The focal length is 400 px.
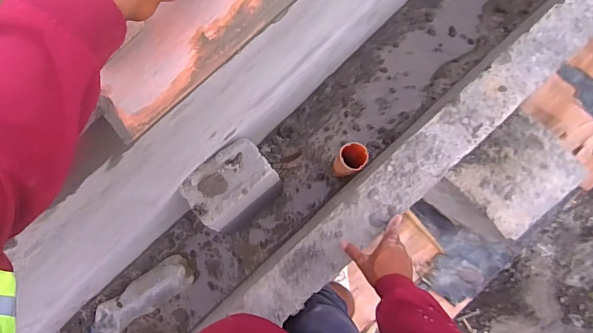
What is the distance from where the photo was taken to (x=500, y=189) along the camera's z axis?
3.601ft

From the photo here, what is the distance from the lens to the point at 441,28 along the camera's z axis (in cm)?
111.9

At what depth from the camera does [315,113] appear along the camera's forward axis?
107.0cm

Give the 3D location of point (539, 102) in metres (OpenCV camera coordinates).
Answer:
(0.791, -0.210, 1.504)

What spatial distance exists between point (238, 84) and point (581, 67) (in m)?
1.42

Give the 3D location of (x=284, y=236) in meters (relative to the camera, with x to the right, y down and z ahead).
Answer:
(-0.035, 0.179, 1.031)

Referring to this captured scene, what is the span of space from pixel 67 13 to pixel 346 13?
0.62 meters

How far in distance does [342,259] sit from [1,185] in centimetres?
62.1

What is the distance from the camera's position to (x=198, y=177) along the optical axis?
0.78 meters

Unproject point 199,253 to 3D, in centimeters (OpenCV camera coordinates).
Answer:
(-25.5, 22.7, 101.6)

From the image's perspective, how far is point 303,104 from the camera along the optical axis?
41.49 inches

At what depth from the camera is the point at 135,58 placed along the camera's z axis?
360 mm

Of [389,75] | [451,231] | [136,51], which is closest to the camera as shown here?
[136,51]

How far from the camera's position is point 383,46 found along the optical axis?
1.11 meters

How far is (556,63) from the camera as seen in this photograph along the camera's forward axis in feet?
2.73

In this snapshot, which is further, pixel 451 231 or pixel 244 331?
pixel 451 231

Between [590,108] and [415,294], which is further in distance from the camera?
[590,108]

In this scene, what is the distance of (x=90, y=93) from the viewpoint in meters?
0.27

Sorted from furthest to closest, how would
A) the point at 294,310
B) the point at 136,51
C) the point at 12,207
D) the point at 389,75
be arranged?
1. the point at 389,75
2. the point at 294,310
3. the point at 136,51
4. the point at 12,207

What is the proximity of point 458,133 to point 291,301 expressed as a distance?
1.450 feet

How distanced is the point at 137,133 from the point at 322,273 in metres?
0.51

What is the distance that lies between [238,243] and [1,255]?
0.78 m

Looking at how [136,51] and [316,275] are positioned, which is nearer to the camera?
[136,51]
